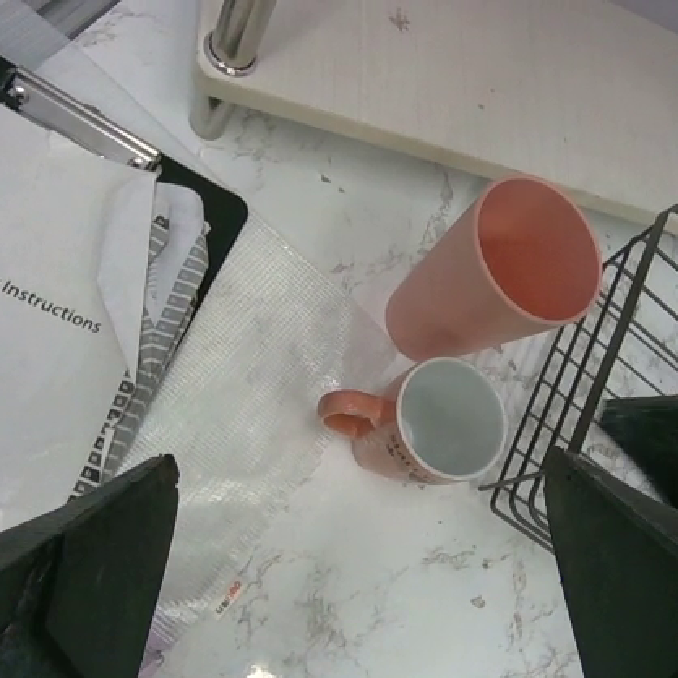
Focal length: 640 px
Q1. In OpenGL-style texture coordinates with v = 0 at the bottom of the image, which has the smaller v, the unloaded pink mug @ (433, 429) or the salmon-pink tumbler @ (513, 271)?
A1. The unloaded pink mug

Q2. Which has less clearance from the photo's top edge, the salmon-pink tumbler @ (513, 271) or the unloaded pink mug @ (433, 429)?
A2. The salmon-pink tumbler

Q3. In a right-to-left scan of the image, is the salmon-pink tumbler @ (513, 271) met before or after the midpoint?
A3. Before

